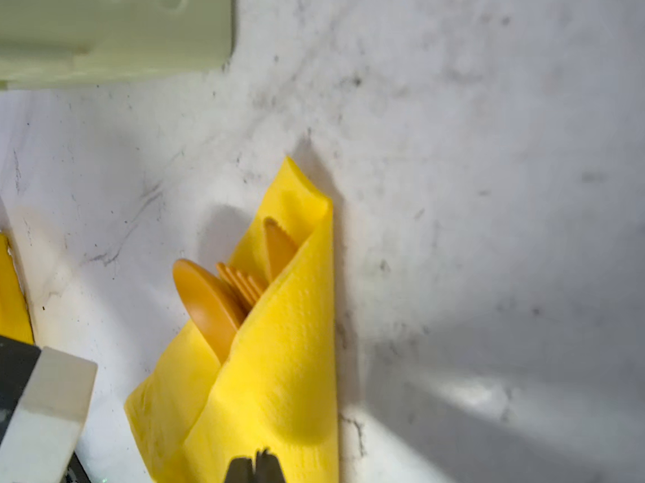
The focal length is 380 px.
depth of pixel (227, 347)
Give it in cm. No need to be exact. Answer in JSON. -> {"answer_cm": 12}
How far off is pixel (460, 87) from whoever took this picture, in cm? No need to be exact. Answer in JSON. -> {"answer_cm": 8}
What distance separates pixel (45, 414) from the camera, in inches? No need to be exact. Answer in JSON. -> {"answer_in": 4}
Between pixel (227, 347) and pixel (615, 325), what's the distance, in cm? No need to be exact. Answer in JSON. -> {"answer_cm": 9}
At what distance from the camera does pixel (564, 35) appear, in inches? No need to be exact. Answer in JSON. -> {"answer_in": 3}
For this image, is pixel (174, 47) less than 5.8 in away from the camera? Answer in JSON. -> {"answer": true}
